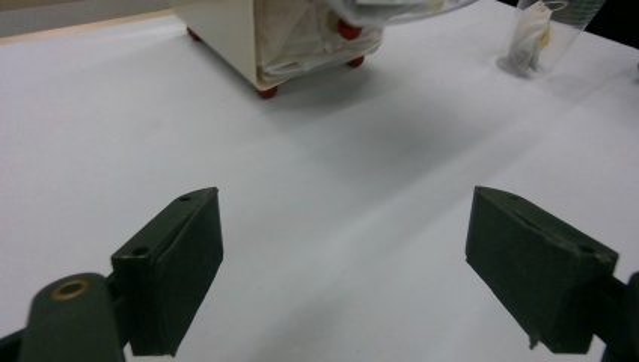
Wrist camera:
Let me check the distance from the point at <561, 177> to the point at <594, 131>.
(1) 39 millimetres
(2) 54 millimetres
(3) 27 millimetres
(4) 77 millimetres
4

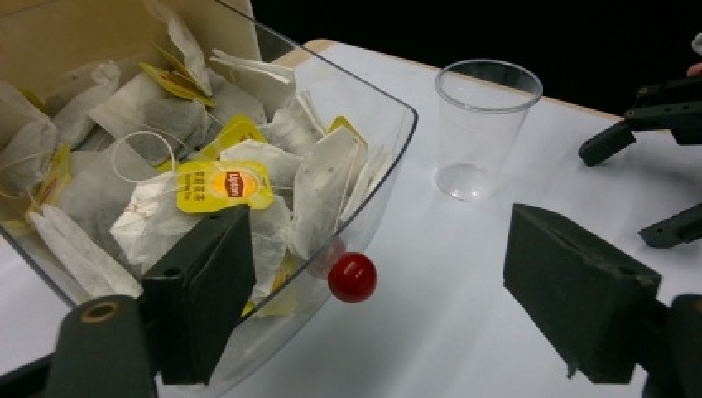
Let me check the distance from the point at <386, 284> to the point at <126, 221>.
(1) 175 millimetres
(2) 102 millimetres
1

